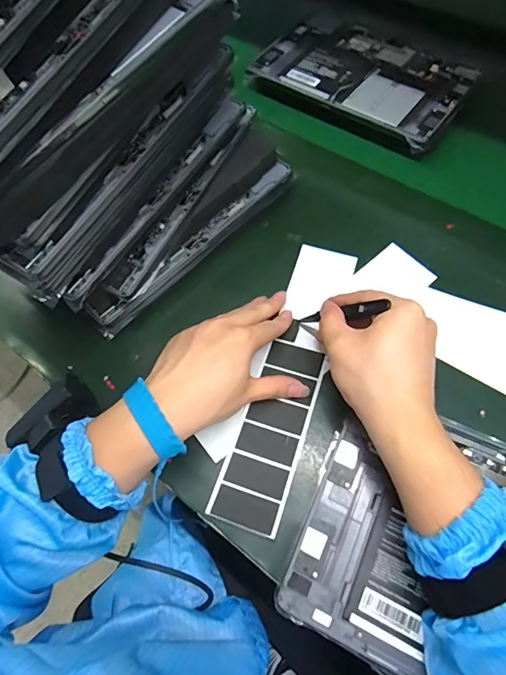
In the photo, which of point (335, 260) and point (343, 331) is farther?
point (335, 260)

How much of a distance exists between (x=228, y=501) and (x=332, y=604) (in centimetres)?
10.2

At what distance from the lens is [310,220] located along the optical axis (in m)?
0.451

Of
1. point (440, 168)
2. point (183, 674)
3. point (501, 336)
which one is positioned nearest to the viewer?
point (183, 674)

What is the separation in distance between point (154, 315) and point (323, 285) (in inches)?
6.68

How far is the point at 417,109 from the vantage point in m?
0.491

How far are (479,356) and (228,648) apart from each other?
0.319 m

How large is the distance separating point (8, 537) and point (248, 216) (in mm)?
342

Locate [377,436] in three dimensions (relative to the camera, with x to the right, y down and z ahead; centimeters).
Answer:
(8.1, 6.5, 27.6)

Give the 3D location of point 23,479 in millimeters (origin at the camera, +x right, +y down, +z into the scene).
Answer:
(-168, 105, 309)

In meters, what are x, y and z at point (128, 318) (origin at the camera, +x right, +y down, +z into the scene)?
(-0.117, -0.018, 0.397)

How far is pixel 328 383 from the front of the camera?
0.370 metres

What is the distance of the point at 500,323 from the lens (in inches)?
15.14

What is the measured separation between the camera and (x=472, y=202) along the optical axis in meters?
0.471

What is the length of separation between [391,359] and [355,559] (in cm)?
14.3

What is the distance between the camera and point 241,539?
1.060 feet

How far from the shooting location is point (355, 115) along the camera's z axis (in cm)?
50.5

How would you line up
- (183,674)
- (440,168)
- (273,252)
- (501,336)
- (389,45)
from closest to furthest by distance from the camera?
(183,674) < (501,336) < (273,252) < (440,168) < (389,45)

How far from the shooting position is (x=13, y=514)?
0.301m

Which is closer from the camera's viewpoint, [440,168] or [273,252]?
[273,252]

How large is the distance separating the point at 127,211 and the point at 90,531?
0.254m

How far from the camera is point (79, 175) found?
28.4 cm

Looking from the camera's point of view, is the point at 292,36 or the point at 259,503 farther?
the point at 292,36
